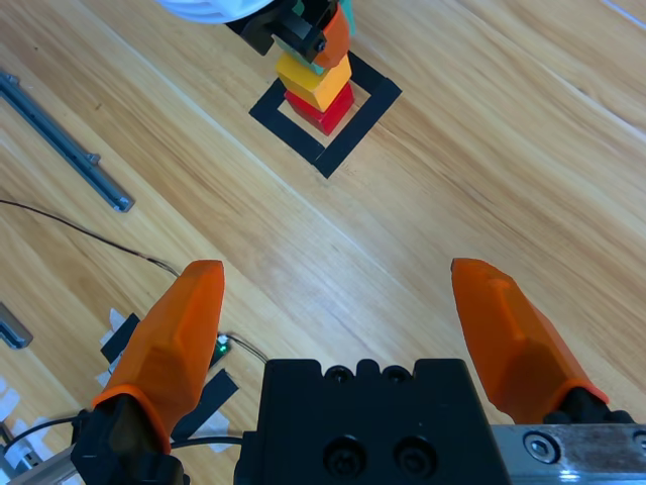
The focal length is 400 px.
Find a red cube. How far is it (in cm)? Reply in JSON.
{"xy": [328, 120], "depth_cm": 33.8}
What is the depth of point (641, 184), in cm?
31.4
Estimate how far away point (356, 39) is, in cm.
36.0
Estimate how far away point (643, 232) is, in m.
0.313
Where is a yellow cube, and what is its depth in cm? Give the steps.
Position in the image: (317, 90)
Edges: (282, 81), (347, 83)
Size in pixels = √((347 − 282)² + (83 − 81)²) = 65 px
Real size ≈ 5.1 cm
Distance = focal length × real size / size in pixels = 400 × 5.1 / 65 = 31.4 cm
